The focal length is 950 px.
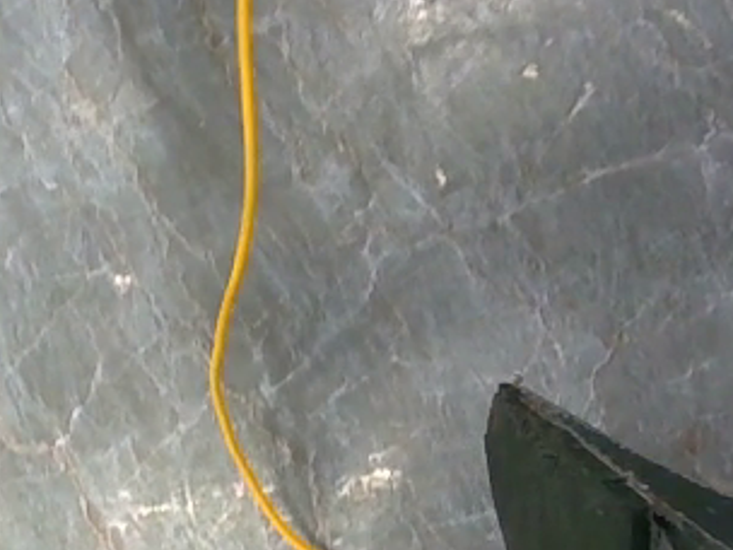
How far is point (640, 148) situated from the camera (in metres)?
0.18

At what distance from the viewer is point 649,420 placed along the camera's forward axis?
0.18m

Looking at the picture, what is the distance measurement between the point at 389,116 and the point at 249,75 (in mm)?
32

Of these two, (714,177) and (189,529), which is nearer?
(714,177)

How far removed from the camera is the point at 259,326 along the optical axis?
200 mm

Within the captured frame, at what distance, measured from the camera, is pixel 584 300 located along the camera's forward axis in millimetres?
186

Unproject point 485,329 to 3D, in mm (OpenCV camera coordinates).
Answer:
(23, 11, 190)

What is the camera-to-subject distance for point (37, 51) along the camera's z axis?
0.689ft

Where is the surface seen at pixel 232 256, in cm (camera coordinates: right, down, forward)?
(-2.9, -0.4, 20.1)

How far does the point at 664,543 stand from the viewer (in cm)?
9.2

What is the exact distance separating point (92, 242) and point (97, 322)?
0.059 feet

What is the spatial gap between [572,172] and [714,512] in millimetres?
98

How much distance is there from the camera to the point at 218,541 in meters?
0.20

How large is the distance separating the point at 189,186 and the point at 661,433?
10.7 cm

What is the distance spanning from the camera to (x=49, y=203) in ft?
0.69

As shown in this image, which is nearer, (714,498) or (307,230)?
(714,498)

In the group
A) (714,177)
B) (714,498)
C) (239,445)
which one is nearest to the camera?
(714,498)

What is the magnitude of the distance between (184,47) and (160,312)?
0.190 feet

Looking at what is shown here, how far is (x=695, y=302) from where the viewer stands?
0.596 ft

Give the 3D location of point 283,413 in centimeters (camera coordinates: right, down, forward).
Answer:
(-1.8, 2.9, 19.9)

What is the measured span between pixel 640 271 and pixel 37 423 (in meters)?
0.14

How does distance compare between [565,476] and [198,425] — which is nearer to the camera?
[565,476]

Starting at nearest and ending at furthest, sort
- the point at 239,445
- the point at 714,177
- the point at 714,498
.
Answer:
the point at 714,498
the point at 714,177
the point at 239,445
